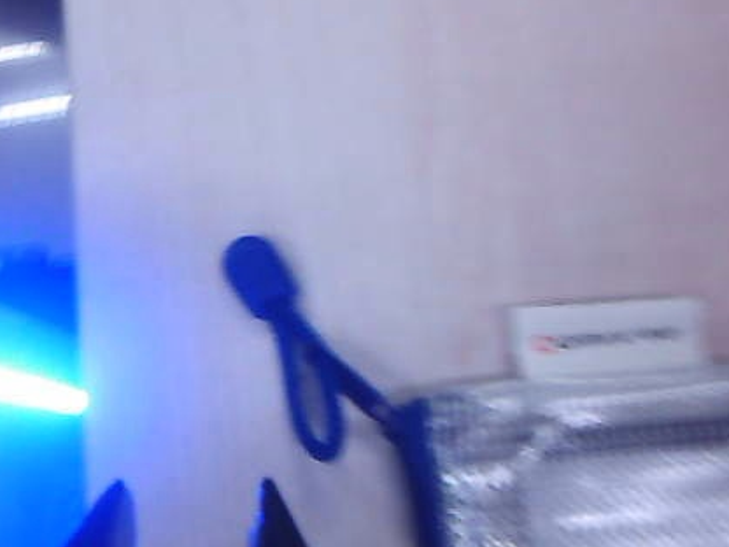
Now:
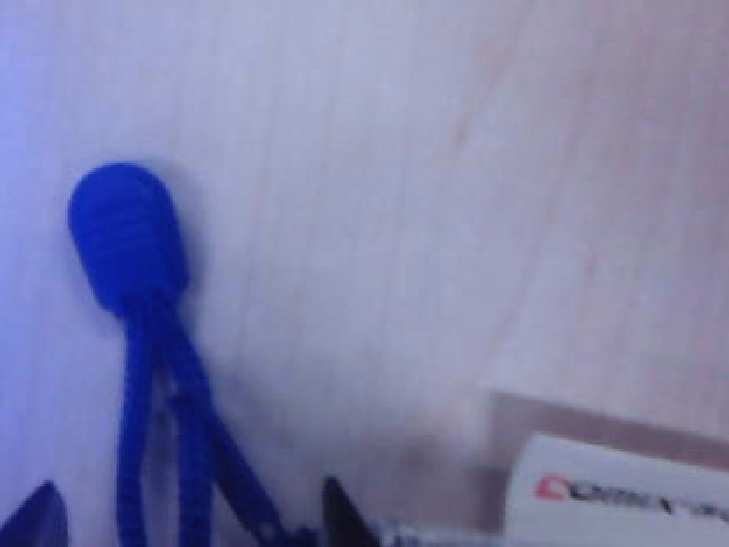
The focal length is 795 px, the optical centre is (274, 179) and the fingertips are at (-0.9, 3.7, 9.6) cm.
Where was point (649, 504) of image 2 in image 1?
[611, 339]
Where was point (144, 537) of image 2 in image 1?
[308, 426]
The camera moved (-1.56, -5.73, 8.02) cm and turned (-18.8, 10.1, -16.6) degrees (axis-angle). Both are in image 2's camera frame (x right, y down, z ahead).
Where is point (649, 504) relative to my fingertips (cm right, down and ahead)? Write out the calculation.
In image 1: (611, 339)
Lens distortion: small
Without the rotation = (611, 339) rotated by (18.8, -10.1, 16.6) degrees = (432, 140)
Parallax in y = 140 − 504 = -364 px
Pixels from centre = 140 − 179 = -39 px
Depth = (focal length × move down − pixels from centre × move ahead) ÷ parallax = (795 × (-5.73) − (-39) × 8.02) ÷ (-364) = (-4555.35 − (-312.78)) ÷ (-364) = -4242.57 ÷ (-364) = 11.7 cm
Right of the camera = (x − centre x) × depth ÷ focal length = (649 − 274) × 11.7 ÷ 795 = 5.5 cm
Down from the camera = (y − centre y) × depth ÷ focal length = (504 − 179) × 11.7 ÷ 795 = 4.8 cm
Offset = (right, down, depth) − fingertips = (5.5, 4.8, 11.7) − (-0.9, 3.7, 9.6) = (6.4, 1.1, 2.1) cm
If I closed now, would that point be between the fingertips? no
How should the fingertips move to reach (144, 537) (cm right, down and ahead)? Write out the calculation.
In image 1: (308, 426)
Lens distortion: small
Without the rotation = (308, 426) rotated by (18.8, -10.1, 16.6) degrees = (137, 141)
Parallax in y = 141 − 537 = -396 px
Pixels from centre = 141 − 179 = -38 px
Depth = (focal length × move down − pixels from centre × move ahead) ÷ parallax = (795 × (-5.73) − (-38) × 8.02) ÷ (-396) = (-4555.35 − (-304.76)) ÷ (-396) = -4250.59 ÷ (-396) = 10.7 cm
Right of the camera = (x − centre x) × depth ÷ focal length = (144 − 274) × 10.7 ÷ 795 = -1.7 cm
Down from the camera = (y − centre y) × depth ÷ focal length = (537 − 179) × 10.7 ÷ 795 = 4.8 cm
Offset = (right, down, depth) − fingertips = (-1.7, 4.8, 10.7) − (-0.9, 3.7, 9.6) = (-0.8, 1.1, 1.1) cm
If I closed now, would that point be between the fingertips? maybe
